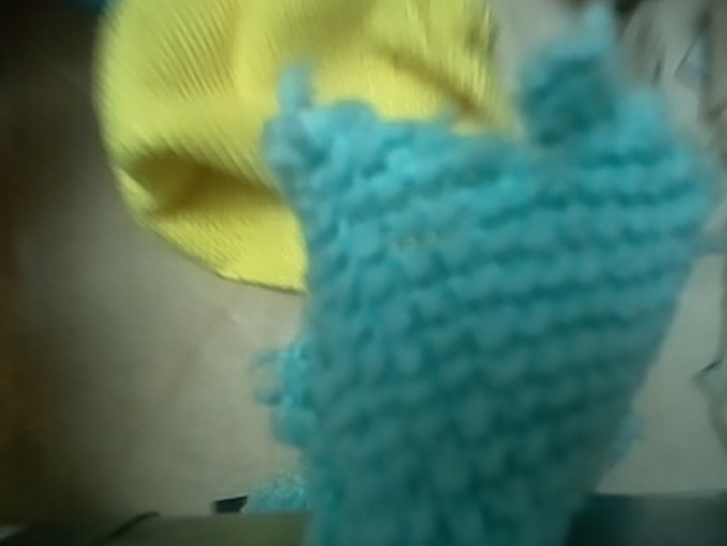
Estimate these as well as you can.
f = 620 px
How far is the spot at pixel x=187, y=332 from where the picture was taken? In inches, please. 6.4
Find the distance between the spot at pixel x=106, y=366 and the camera. In inches, please. 6.5
I want the one farther from the camera, the spot at pixel x=153, y=138 or the spot at pixel x=138, y=462. spot at pixel x=138, y=462
In the actual world, the spot at pixel x=671, y=8 is how far from the spot at pixel x=164, y=413? In inches, please. 6.3
What is the depth value of the spot at pixel x=164, y=413? In inches, please. 6.4
Please compute the straight-line distance between the spot at pixel x=106, y=366 and the spot at pixel x=138, y=462. In inches, please. 1.1
What's the range from the camera to the spot at pixel x=618, y=42? In inches, please. 5.7
